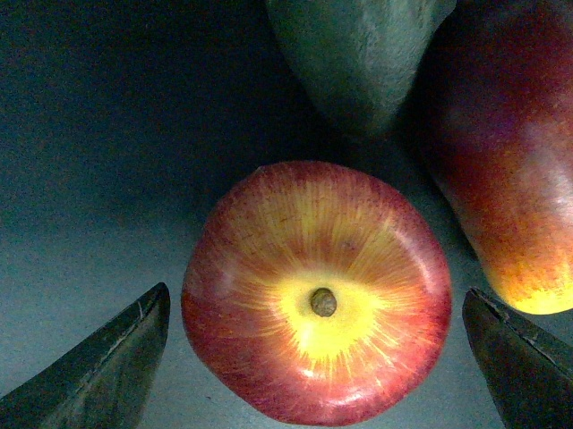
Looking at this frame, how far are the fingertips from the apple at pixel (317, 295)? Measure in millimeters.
13 mm.
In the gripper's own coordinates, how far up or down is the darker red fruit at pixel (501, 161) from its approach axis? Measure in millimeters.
Up by 31 mm.
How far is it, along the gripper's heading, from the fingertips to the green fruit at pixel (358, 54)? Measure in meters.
0.038 m.
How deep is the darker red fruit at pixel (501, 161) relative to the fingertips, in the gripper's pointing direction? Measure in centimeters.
2.7 cm.
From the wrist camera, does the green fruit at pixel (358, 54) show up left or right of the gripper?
Right.
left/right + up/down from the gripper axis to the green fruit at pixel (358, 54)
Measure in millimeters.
Right by 13 mm; up by 60 mm.
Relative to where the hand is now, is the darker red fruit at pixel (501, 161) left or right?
Right.
